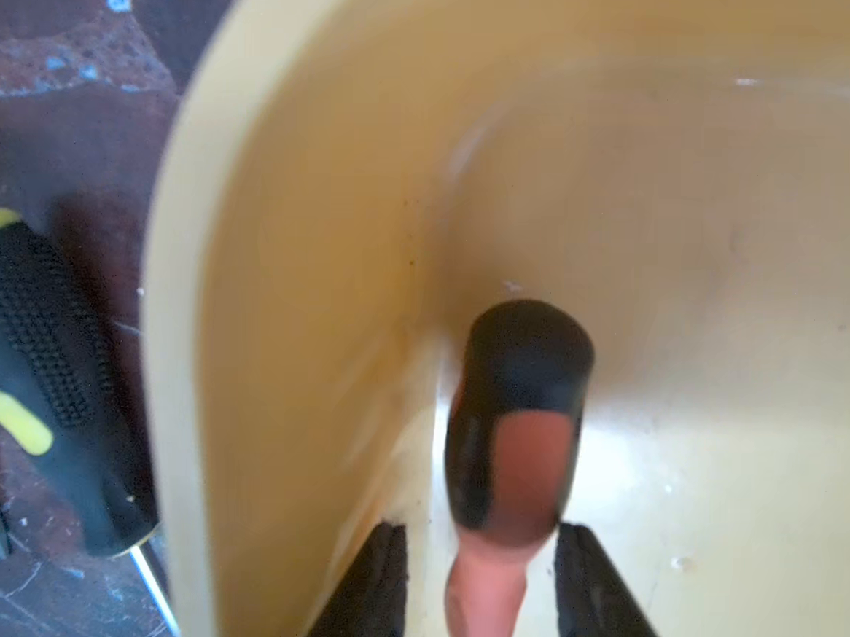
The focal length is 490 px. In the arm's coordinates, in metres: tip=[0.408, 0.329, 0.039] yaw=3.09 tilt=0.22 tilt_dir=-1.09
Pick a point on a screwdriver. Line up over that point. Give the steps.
Screwdriver: pixel (515, 428)
Going straight down, the gripper lands at: (480, 543)
Error right in the picture ≈ 0.007 m
Error up in the picture ≈ 0.026 m
Picture right, in the arm's axes = (cos(yaw), sin(yaw)) = (cos(3.09), sin(3.09)) = (-0.999, 0.052)
Picture up, in the arm's axes = (-sin(yaw), cos(yaw)) = (-0.052, -0.999)
Move = error right × picture right + error up × picture up = 0.007 × (-0.999, 0.052) + 0.026 × (-0.052, -0.999) = (-0.008, -0.026) m
New position = tip + move = (0.408, 0.329) + (-0.008, -0.026) = (0.400, 0.303) m
Length of the move = √((-0.008)² + (-0.026)²) = 0.027 m
Lined up before moving (within 0.02 m)? 0.027 ≥ 0.02, so no
